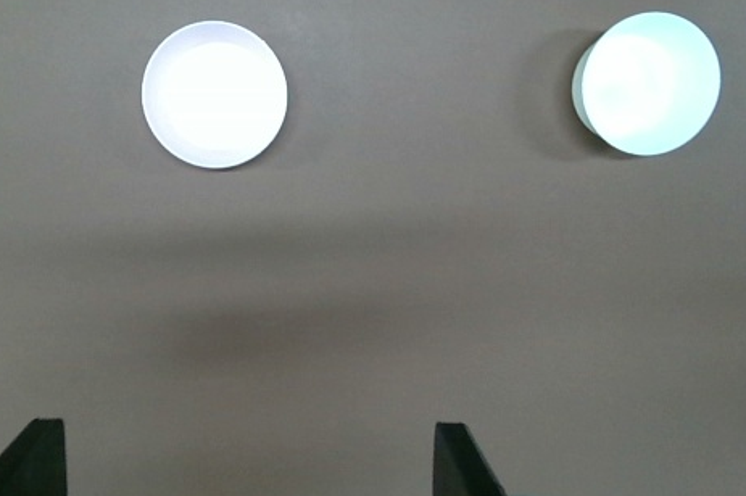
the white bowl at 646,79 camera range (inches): 21.1
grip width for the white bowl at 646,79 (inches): 4.7
